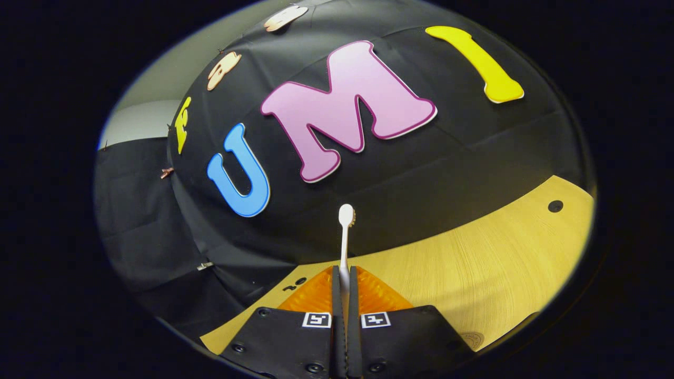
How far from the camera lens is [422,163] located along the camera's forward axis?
13.48 inches

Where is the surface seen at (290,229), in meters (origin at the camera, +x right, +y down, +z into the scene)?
(-0.166, 0.139, 0.565)

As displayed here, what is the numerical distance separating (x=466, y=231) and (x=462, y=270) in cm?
14.7

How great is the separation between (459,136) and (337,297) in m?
0.40

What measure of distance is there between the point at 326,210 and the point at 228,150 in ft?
1.38

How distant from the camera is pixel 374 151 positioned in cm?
36.6

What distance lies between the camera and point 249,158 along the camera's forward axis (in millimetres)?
473

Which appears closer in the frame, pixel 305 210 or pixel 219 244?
pixel 305 210

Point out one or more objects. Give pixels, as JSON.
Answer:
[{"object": "toothbrush", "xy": [344, 237]}]

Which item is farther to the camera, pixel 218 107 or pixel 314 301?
pixel 218 107

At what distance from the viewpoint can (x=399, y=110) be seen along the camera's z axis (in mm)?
307

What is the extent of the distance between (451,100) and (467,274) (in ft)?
1.35

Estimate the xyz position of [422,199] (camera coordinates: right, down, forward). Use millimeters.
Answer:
(207, 14, 379)

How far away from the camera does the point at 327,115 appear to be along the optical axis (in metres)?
0.36

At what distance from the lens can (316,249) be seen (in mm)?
582

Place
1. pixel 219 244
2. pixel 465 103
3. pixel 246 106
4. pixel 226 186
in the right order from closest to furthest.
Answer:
pixel 465 103, pixel 246 106, pixel 226 186, pixel 219 244

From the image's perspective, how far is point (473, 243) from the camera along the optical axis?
28.0cm

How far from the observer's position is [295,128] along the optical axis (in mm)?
393
